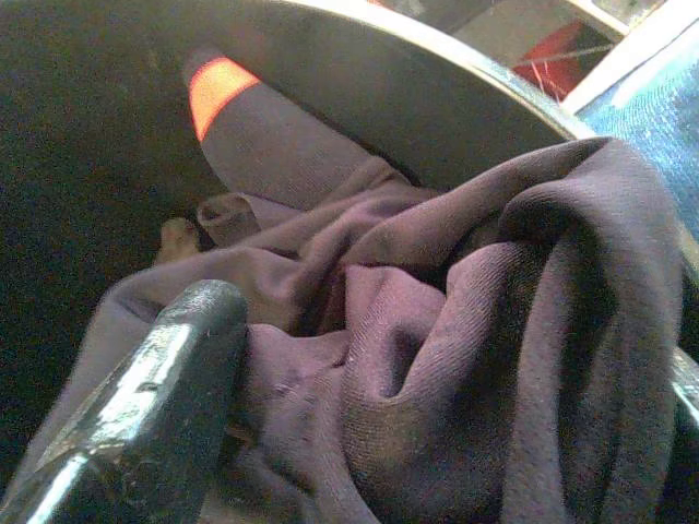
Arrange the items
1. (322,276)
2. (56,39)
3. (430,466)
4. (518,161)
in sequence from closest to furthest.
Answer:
(430,466)
(518,161)
(322,276)
(56,39)

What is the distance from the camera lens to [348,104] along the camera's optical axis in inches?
6.89

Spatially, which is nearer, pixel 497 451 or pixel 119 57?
pixel 497 451

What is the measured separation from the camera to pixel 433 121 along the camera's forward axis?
0.166 metres

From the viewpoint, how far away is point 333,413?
7.4 centimetres

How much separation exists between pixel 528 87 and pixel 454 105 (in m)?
0.025

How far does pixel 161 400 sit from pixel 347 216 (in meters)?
0.081

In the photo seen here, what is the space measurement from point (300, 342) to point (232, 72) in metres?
0.124

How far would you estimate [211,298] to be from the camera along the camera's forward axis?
3.45 inches

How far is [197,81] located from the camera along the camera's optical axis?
0.573ft

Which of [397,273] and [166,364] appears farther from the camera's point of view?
[397,273]

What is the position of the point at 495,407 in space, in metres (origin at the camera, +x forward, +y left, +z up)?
(0.067, -0.022, -0.022)

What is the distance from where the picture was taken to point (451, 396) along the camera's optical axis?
65 millimetres

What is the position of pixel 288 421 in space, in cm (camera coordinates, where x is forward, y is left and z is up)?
(7.9, 1.1, -2.8)

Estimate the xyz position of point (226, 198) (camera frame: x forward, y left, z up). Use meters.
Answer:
(0.173, 0.049, 0.026)

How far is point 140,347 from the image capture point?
70 mm

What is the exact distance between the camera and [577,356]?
6.4cm

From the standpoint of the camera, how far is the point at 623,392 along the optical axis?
0.191 ft

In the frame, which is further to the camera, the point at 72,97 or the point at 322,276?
the point at 72,97

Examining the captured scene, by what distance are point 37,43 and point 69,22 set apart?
1.3 cm

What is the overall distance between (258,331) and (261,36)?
114 millimetres

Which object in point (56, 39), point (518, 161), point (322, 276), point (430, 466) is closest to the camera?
point (430, 466)

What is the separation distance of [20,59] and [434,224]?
0.503 feet
